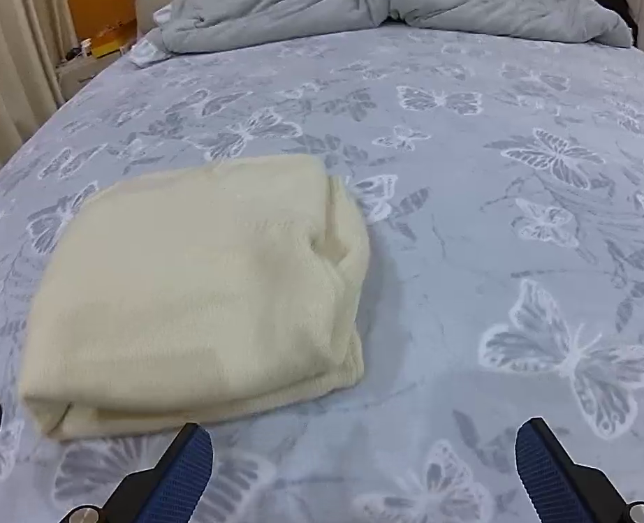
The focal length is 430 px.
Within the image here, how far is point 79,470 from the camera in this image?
0.23 metres

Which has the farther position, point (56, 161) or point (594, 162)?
point (56, 161)

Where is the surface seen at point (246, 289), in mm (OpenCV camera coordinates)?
(-45, 16, 260)

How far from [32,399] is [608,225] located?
1.578 feet

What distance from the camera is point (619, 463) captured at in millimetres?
186

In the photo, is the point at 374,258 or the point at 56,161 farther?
the point at 56,161

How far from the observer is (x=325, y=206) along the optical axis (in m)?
0.32

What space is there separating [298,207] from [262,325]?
10.1 cm

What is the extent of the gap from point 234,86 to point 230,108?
0.12 m

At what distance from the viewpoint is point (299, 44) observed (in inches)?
37.52

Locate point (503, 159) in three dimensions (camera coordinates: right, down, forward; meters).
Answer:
(0.197, -0.117, 0.442)

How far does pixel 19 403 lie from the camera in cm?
27.5

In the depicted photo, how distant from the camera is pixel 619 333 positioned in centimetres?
25.6

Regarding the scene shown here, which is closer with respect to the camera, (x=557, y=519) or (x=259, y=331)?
(x=557, y=519)

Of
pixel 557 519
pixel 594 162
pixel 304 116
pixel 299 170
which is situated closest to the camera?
pixel 557 519

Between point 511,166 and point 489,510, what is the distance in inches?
14.06

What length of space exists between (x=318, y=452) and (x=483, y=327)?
13.9 cm

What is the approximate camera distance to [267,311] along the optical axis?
0.802ft

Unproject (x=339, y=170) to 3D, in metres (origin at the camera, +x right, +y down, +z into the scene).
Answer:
(0.018, -0.097, 0.454)

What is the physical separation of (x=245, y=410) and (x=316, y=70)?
667 mm

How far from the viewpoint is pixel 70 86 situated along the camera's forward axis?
166.3cm

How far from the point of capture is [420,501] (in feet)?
0.65

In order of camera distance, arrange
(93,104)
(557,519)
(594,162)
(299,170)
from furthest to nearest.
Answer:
1. (93,104)
2. (594,162)
3. (299,170)
4. (557,519)
